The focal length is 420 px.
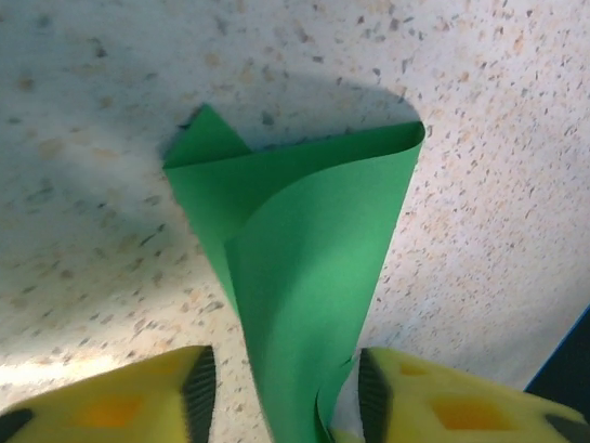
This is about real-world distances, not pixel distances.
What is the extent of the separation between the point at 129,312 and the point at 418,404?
0.068 meters

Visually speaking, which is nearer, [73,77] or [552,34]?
[73,77]

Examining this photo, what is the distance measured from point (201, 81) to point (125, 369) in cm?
5.6

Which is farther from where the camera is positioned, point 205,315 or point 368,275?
point 368,275

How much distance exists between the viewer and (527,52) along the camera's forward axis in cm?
14.7

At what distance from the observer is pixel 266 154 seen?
0.321ft

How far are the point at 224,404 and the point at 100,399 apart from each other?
86 millimetres

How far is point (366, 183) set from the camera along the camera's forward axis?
0.120 meters

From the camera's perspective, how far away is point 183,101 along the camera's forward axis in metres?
0.081

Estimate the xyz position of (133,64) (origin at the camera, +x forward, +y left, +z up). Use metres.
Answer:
(0.072, 0.028, 0.028)

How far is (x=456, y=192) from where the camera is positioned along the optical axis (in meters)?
0.168

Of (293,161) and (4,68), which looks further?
(293,161)

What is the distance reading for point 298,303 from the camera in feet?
0.405

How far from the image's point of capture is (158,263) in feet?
0.321

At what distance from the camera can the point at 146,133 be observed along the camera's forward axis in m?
0.080

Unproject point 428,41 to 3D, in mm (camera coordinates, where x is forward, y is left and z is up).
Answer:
(114, -36, 49)

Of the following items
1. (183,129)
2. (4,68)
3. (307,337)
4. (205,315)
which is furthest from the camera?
(307,337)

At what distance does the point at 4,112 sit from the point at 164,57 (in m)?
0.027

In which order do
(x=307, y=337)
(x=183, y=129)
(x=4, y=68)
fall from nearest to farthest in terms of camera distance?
(x=4, y=68) → (x=183, y=129) → (x=307, y=337)

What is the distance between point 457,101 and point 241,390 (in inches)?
4.80

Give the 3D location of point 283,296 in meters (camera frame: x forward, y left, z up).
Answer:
(0.115, 0.003, -0.020)

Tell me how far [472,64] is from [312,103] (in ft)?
0.206

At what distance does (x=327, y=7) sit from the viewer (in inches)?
3.53
